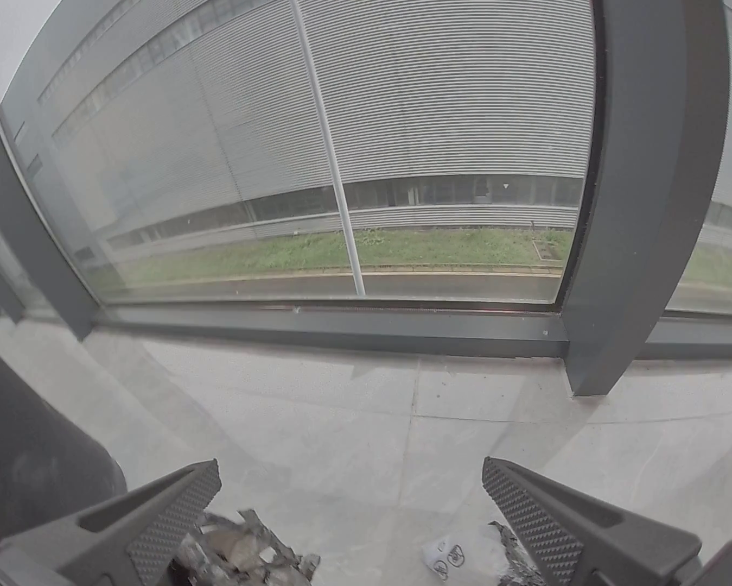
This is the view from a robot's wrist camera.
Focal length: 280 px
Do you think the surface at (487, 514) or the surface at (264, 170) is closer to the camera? The closer one is the surface at (487, 514).
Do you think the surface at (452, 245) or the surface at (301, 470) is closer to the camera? The closer one is the surface at (301, 470).
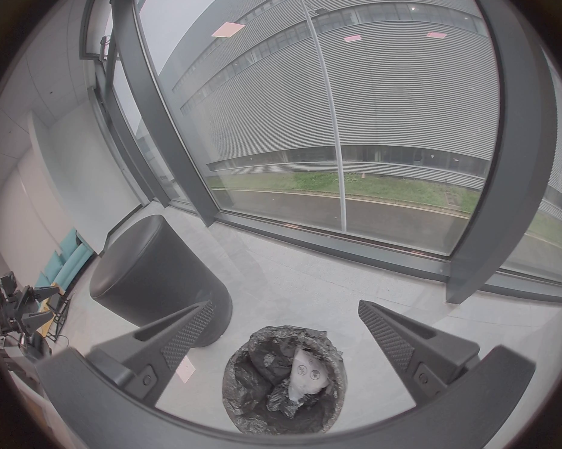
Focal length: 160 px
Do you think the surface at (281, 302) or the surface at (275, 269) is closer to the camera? The closer one is the surface at (281, 302).
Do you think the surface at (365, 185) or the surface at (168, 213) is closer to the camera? The closer one is the surface at (365, 185).
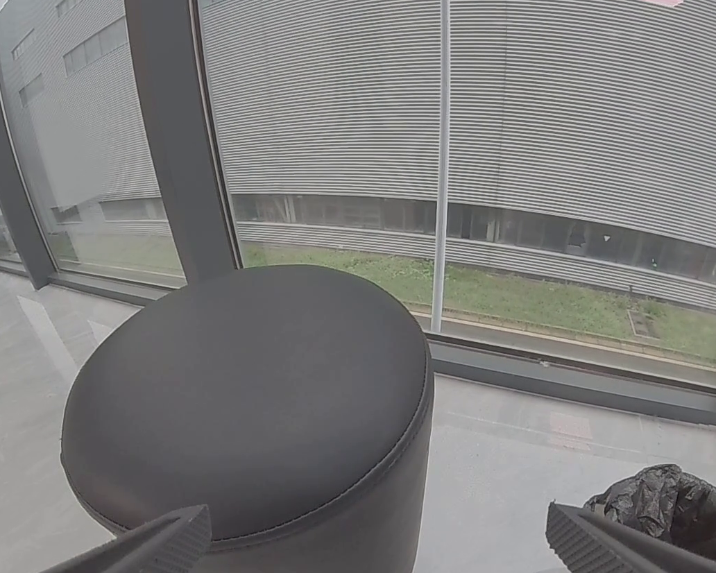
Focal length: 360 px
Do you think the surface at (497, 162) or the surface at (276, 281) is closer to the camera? The closer one is the surface at (276, 281).
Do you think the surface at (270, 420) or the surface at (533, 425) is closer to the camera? The closer one is the surface at (270, 420).
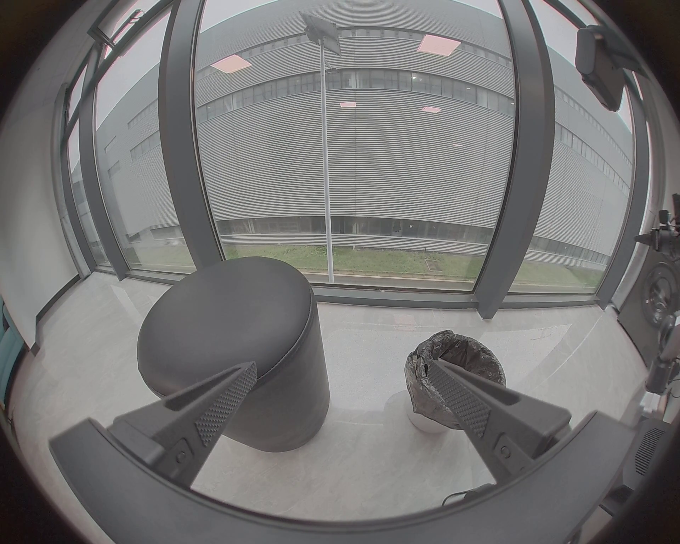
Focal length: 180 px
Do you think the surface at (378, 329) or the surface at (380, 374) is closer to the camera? The closer one is the surface at (380, 374).
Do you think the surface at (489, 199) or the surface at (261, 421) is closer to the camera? The closer one is the surface at (261, 421).
